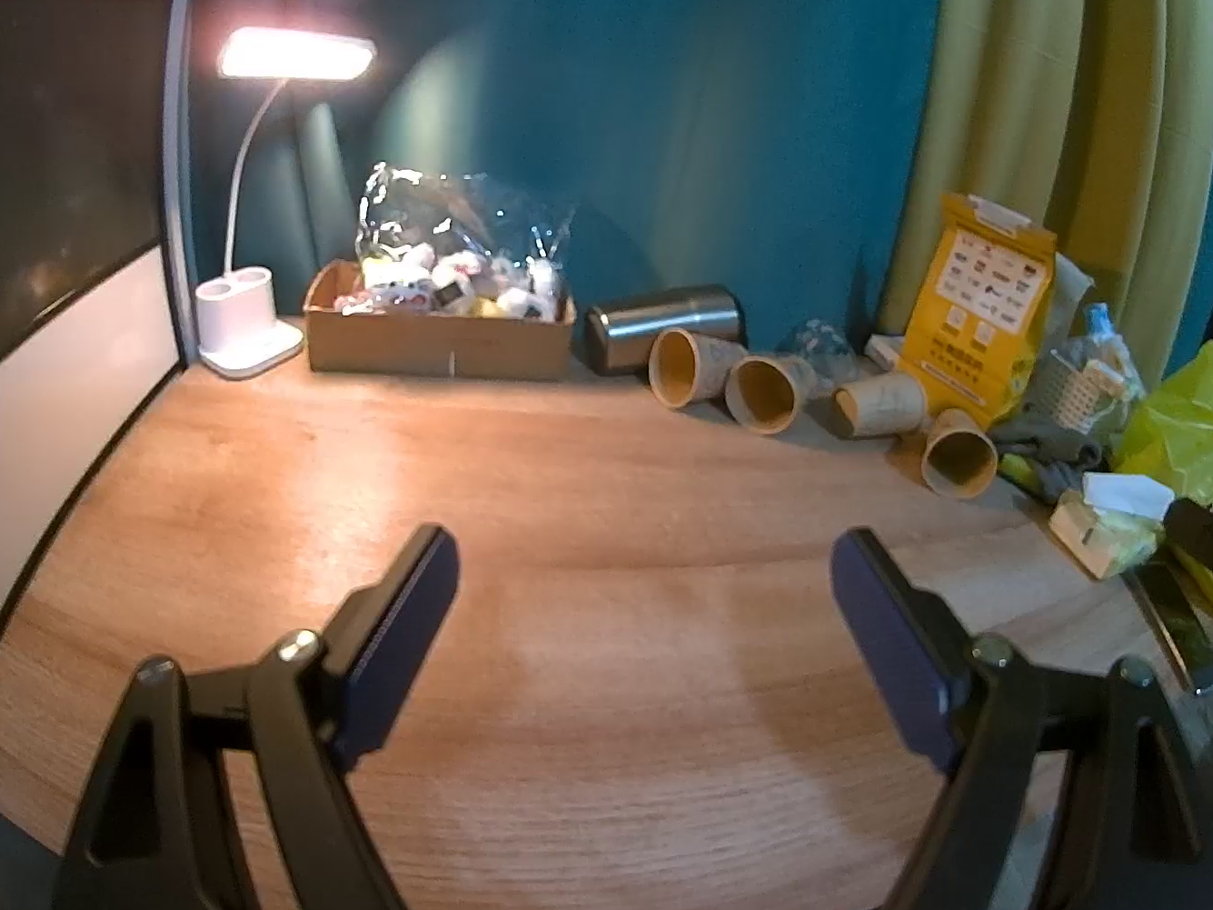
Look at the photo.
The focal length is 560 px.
Would you mind estimating how wide the cup at (691, 365) is? (Unit: centimeters) Answer: 7.9
What distance separates the desk lamp at (242, 337) from the camera? (Unit: centimeters) Answer: 44.0
What's the distance to the cup at (691, 365) from the camera position? (Unit: centimeters) Answer: 53.0
